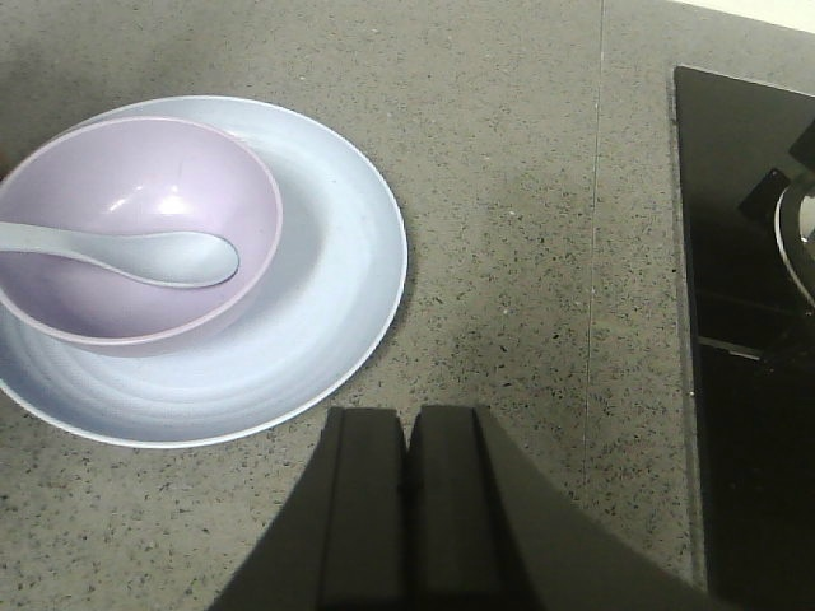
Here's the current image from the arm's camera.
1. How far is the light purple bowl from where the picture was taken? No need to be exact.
345 millimetres
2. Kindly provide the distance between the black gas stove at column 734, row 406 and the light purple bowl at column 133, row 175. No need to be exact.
350 millimetres
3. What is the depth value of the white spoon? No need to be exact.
342 millimetres
